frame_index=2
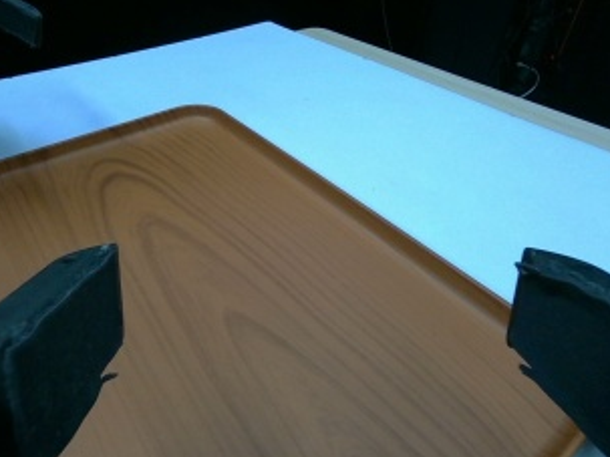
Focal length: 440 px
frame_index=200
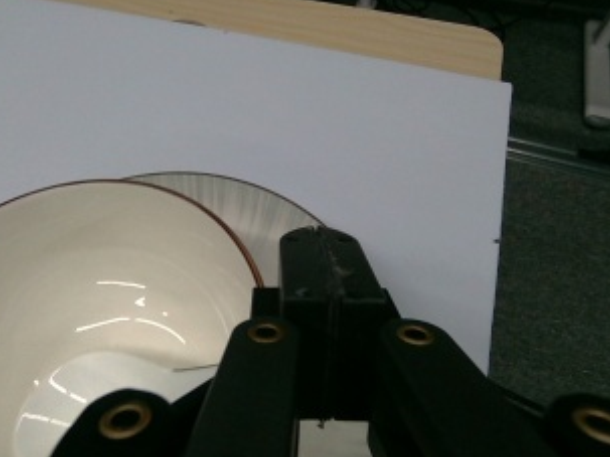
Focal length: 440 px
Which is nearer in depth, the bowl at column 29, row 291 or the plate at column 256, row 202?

The bowl.

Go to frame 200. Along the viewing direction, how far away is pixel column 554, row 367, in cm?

92.1 cm.

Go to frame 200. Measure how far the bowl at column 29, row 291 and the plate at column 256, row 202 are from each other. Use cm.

9.8 cm.

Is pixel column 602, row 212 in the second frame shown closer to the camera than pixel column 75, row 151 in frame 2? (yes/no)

No.

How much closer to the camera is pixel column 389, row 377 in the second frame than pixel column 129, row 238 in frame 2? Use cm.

21.3 cm.

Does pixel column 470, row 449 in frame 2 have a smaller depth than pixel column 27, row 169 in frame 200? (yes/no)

Yes.

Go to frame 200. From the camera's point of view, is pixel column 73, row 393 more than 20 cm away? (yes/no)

No.

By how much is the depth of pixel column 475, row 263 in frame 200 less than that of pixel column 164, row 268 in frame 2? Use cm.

4.6 cm.

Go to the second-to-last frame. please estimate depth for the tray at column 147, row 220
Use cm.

29.8 cm.

